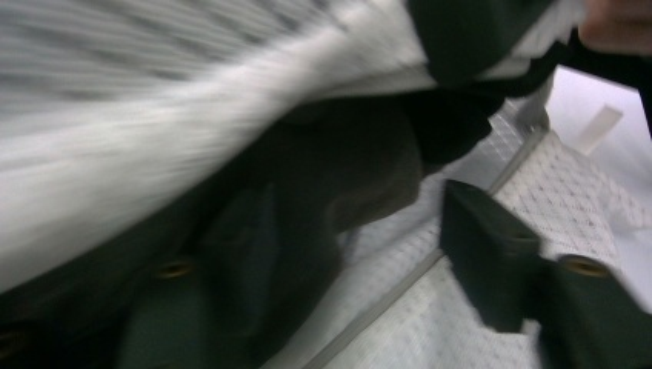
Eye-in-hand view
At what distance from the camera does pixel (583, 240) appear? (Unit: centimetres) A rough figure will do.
18 centimetres
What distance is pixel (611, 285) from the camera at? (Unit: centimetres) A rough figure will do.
6 centimetres
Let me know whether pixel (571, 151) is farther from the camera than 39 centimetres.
no
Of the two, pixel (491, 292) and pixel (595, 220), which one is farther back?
pixel (595, 220)
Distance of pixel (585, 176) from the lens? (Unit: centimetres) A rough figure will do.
20 centimetres
